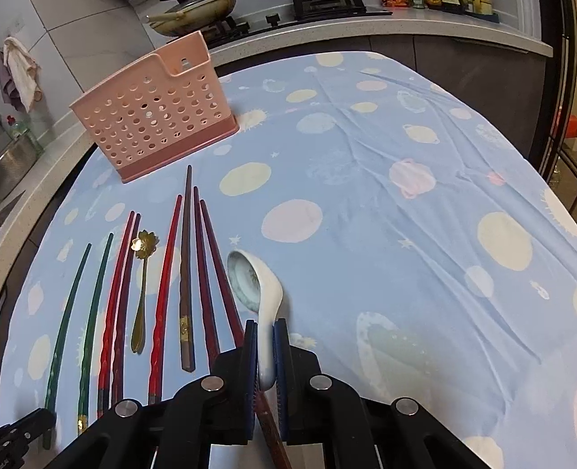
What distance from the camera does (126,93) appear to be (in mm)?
256

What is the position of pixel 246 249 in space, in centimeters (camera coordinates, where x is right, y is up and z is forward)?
(-3.2, -1.2, 20.9)

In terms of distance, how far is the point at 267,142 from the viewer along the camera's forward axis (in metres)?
0.30

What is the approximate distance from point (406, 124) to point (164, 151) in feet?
0.97

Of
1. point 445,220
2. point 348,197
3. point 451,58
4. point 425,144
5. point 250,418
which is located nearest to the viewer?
point 250,418

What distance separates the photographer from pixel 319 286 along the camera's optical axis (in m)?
0.17

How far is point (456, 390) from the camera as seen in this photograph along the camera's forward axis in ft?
0.37

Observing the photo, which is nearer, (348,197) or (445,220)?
(445,220)

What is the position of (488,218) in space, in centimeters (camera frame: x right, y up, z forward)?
(15.7, 1.6, 17.6)

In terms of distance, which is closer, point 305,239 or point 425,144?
point 305,239

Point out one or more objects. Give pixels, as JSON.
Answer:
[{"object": "white ceramic spoon", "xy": [261, 291]}]

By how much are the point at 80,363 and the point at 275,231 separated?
0.21 meters

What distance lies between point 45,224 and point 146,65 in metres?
0.38

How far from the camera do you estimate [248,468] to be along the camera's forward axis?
109 millimetres

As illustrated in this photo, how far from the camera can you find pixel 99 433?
39 mm

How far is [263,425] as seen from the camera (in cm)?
12.4

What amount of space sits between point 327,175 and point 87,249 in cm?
28.0

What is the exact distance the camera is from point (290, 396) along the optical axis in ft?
0.21
